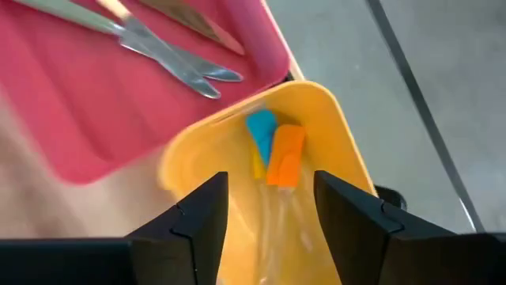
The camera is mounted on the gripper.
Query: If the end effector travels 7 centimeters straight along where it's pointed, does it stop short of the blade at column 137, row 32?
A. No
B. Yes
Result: B.
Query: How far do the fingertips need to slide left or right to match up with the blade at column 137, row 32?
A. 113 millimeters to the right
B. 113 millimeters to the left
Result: B.
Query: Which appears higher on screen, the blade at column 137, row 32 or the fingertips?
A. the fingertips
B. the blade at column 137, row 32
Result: B.
